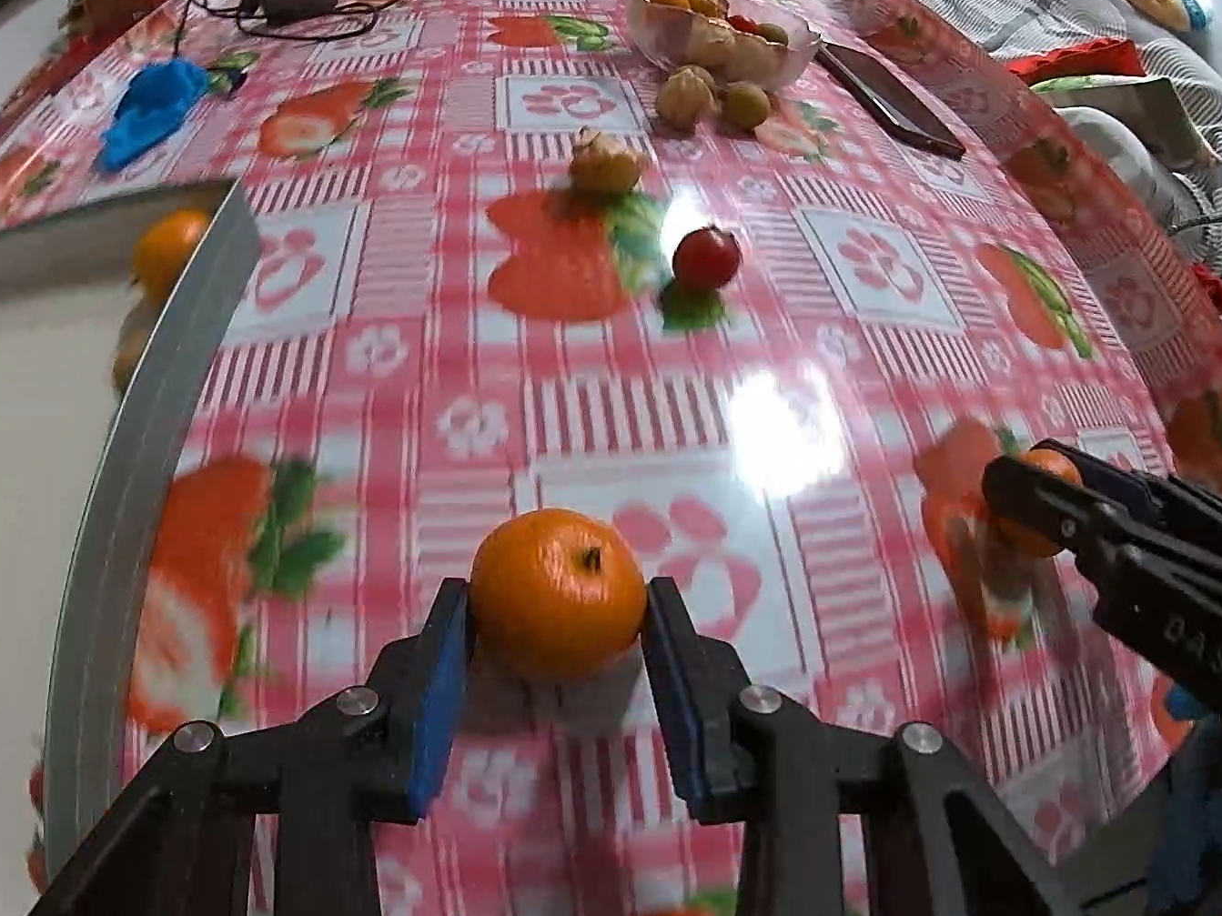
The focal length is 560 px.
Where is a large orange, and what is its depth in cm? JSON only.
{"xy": [557, 590], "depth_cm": 9.8}
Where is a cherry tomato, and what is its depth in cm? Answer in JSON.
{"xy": [708, 254], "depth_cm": 17.2}
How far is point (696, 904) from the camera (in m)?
0.097
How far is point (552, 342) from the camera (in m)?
0.169
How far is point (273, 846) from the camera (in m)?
0.096
